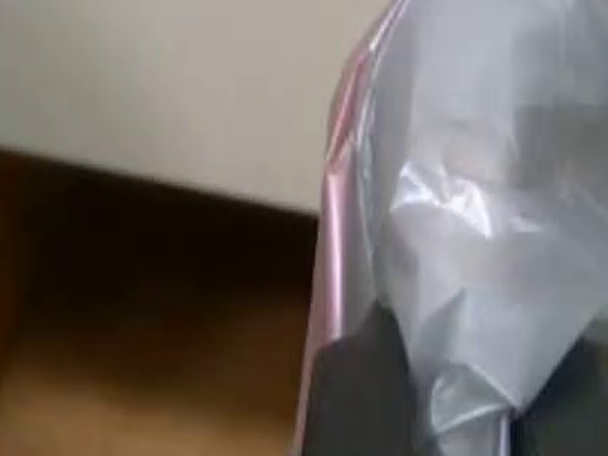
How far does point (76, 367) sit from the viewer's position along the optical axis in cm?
53.8

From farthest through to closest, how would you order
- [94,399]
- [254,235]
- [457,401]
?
[254,235], [94,399], [457,401]

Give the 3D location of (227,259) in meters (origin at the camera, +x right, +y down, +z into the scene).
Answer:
(-0.062, 0.020, 0.624)

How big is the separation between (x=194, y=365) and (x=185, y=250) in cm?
9.7

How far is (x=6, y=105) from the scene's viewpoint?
0.307m

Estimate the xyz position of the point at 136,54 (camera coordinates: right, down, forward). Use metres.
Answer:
(-0.062, -0.049, 0.289)

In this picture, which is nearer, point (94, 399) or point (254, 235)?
point (94, 399)

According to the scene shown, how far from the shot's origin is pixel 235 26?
27.8cm

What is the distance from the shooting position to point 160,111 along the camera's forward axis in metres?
0.300

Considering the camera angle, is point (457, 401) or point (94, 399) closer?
point (457, 401)

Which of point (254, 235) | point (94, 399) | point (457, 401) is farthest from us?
point (254, 235)

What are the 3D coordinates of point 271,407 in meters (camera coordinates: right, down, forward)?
(-0.023, 0.098, 0.535)

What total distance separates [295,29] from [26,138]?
0.392 ft

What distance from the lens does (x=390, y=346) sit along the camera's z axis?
0.118 metres

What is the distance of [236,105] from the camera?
29.5cm

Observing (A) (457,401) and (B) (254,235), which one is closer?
(A) (457,401)

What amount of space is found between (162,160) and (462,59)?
204mm

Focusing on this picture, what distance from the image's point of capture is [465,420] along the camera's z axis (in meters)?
0.104

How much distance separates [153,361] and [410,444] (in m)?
0.465

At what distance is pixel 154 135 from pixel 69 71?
36mm

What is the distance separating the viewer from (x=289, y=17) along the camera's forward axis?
274mm

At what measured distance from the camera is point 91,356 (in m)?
0.546

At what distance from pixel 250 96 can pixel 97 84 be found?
0.059 metres
